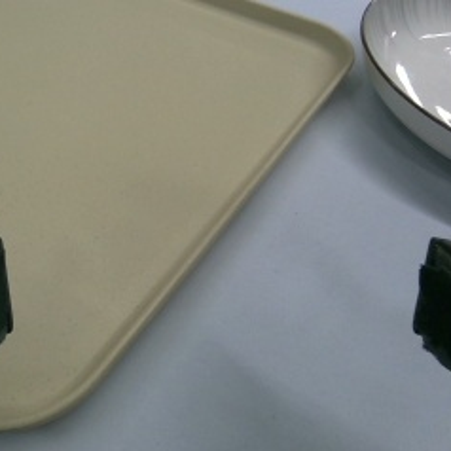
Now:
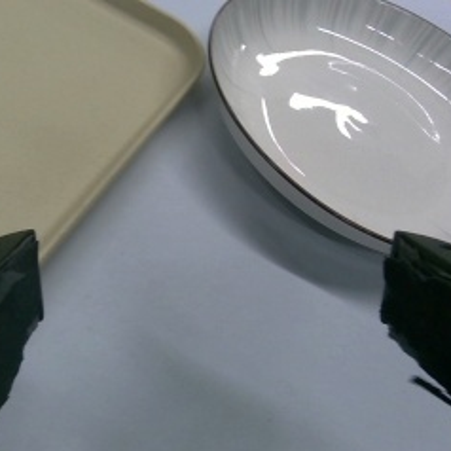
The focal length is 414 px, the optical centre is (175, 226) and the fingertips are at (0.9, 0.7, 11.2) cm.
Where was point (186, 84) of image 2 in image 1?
[335, 79]
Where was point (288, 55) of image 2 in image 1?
[436, 44]
